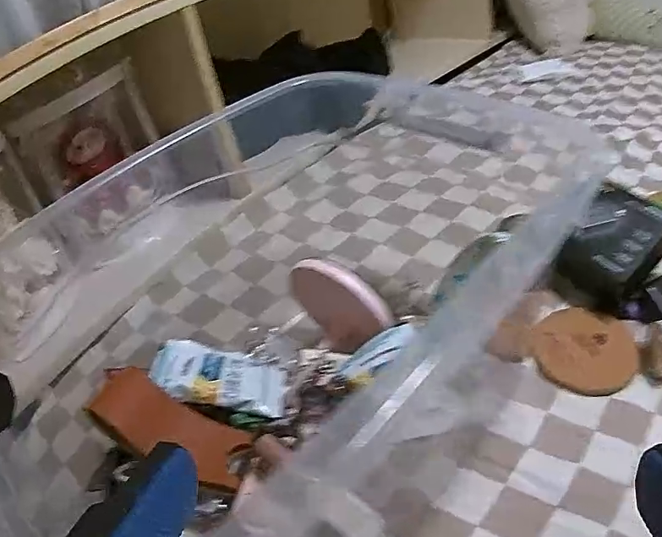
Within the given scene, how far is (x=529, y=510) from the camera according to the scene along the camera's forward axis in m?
0.305

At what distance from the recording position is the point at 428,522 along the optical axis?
1.032 feet

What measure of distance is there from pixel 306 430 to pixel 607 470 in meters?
0.215

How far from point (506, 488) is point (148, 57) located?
0.594 m

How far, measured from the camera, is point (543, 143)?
31.3cm

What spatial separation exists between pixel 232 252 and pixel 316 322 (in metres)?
0.189

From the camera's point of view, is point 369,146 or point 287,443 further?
point 369,146

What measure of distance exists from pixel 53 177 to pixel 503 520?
569 mm

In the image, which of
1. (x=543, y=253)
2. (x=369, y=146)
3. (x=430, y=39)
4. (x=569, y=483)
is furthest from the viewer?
(x=430, y=39)

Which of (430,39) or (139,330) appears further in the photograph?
(430,39)

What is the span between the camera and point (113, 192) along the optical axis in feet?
1.080

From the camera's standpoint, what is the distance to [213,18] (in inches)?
32.03

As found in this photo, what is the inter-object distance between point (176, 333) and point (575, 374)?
376 mm

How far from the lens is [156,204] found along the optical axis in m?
0.362

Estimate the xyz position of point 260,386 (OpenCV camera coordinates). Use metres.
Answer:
(-0.051, 0.082, 0.359)

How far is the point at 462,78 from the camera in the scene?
0.916m

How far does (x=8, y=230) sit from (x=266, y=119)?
0.344 metres

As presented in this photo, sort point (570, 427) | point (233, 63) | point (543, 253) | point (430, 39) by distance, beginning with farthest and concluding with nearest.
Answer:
1. point (430, 39)
2. point (233, 63)
3. point (570, 427)
4. point (543, 253)

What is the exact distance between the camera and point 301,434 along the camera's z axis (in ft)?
1.034

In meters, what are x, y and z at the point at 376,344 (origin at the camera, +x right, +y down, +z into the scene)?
(0.032, 0.054, 0.366)

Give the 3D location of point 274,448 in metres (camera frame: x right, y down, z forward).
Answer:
(-0.034, 0.101, 0.284)

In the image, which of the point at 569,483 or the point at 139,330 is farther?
the point at 139,330

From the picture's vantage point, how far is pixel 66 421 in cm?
44.9
